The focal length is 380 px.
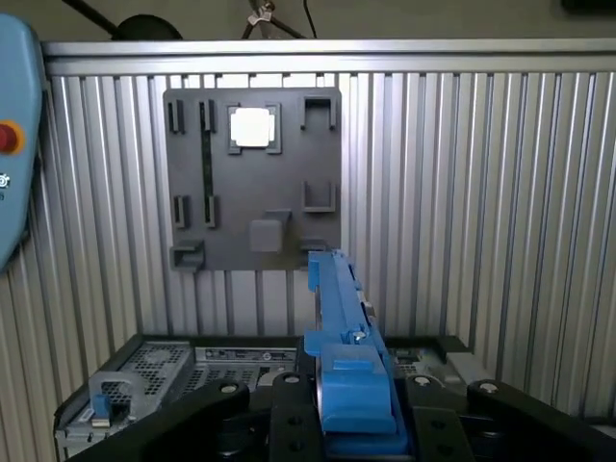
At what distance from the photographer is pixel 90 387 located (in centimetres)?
34.2

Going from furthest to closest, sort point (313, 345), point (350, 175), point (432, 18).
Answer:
point (432, 18), point (350, 175), point (313, 345)

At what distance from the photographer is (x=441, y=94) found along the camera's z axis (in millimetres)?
442

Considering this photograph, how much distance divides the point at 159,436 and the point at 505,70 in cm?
50.1

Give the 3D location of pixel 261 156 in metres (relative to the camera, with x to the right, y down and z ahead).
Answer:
(-0.057, -0.090, 0.443)

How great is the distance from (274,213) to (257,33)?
2.738 ft

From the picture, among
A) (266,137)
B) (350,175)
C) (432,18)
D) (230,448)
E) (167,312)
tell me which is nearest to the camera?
(230,448)

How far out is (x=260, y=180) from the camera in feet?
1.47

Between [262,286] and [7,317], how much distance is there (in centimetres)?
33.7

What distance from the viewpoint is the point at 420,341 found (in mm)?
472

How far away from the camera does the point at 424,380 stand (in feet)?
0.34

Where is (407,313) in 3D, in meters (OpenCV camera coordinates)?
(0.126, 0.103, 0.486)

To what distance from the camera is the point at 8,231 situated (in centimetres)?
43.2

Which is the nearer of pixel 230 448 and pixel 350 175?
pixel 230 448

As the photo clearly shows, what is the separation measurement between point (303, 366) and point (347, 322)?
2.5 cm

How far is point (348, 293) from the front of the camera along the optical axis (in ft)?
0.53

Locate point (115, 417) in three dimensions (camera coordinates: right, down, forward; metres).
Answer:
(-0.177, 0.168, 0.341)

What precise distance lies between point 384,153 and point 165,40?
11.24 inches

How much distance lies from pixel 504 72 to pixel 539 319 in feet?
1.03

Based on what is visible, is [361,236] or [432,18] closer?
[361,236]

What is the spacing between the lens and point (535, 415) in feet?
0.29

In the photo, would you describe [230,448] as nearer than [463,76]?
Yes

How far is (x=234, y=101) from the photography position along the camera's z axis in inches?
17.02
